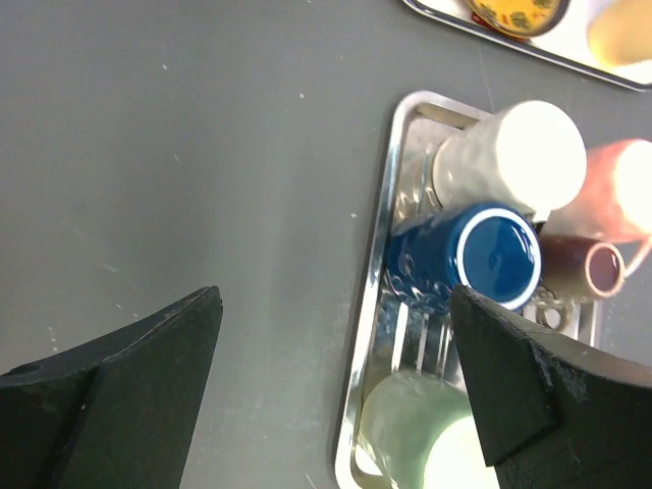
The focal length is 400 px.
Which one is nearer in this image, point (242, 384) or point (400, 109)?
point (242, 384)

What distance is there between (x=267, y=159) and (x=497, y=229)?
178mm

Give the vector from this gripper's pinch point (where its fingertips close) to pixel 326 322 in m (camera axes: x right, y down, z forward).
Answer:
(-0.005, 0.042, 0.169)

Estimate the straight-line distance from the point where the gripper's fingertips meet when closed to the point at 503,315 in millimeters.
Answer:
61

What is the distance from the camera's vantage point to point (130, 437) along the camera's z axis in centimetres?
8.6

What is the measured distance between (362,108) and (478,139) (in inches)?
3.96

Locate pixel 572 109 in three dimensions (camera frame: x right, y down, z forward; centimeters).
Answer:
(25.5, -14.4, 41.7)

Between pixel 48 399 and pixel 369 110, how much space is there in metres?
0.32

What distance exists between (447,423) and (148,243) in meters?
0.23

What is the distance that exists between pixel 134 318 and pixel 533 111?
32.2 cm

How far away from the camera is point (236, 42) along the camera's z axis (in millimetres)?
311

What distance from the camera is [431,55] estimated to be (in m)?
0.37

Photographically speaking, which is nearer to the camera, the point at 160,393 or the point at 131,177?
the point at 160,393

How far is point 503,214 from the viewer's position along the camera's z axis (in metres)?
0.27

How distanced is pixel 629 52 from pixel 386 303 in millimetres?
364

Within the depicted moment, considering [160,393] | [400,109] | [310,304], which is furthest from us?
[400,109]

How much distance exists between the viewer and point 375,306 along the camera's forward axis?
12.90 inches

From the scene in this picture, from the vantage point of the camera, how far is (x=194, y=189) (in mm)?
294

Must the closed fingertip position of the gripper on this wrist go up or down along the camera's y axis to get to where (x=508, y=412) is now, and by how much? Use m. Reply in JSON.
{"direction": "down", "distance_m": 0.023}

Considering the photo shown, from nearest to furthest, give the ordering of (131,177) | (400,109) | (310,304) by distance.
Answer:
(131,177) < (310,304) < (400,109)

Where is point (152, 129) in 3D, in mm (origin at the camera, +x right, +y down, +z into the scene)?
(-130, -84, 288)

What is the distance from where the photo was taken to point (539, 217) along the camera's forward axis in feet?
0.97

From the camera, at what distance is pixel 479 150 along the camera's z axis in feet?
0.98

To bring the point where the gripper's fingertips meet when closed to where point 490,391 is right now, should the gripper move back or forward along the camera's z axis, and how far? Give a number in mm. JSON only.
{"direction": "back", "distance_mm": 39}

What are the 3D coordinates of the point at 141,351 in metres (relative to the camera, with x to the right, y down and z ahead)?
(-0.043, 0.024, 0.090)

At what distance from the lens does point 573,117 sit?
16.41 inches
